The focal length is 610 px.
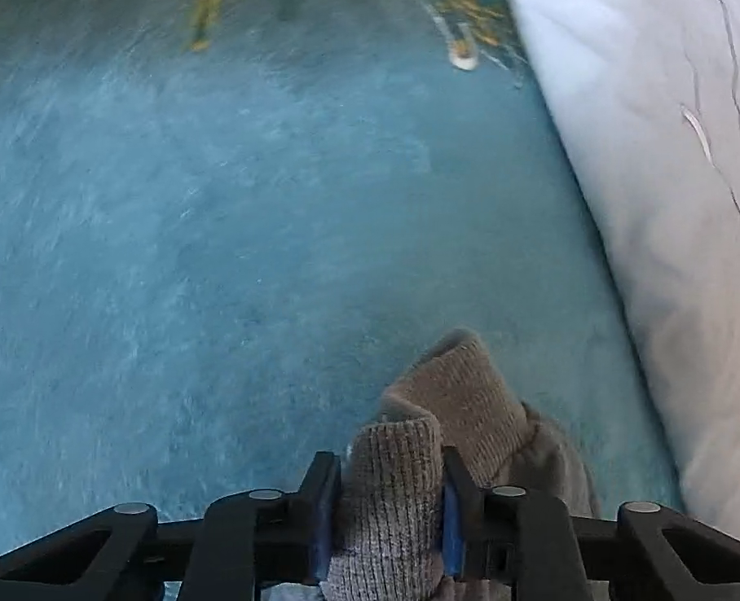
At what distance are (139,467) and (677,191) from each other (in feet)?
1.10

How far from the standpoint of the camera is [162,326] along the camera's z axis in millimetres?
171

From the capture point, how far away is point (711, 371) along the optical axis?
0.34 metres

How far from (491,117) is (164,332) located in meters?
0.21

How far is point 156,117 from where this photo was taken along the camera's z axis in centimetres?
18.5

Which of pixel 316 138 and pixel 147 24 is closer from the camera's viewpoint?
pixel 147 24

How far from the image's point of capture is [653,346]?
342 mm

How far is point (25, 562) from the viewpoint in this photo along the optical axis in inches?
2.88

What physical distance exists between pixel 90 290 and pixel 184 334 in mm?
31

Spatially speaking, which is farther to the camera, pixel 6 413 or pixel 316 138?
pixel 316 138

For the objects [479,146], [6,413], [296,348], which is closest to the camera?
[6,413]

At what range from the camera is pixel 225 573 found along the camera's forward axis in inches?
2.94

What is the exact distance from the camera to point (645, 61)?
13.74 inches

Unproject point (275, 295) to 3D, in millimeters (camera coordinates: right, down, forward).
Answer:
(-31, -2, 200)

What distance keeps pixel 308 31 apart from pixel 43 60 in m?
0.12

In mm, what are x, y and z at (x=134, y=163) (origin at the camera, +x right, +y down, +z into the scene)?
(-73, -43, 177)

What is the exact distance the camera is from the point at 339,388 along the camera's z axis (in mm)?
207

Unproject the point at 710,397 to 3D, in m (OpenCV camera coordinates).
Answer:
(0.212, 0.060, 0.336)

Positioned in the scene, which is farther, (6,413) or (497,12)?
(497,12)

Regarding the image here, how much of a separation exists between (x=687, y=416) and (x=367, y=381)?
236 millimetres

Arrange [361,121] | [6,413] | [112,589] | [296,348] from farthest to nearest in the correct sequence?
[361,121] → [296,348] → [6,413] → [112,589]

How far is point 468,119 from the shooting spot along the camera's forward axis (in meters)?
0.30

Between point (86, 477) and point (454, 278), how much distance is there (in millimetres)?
170
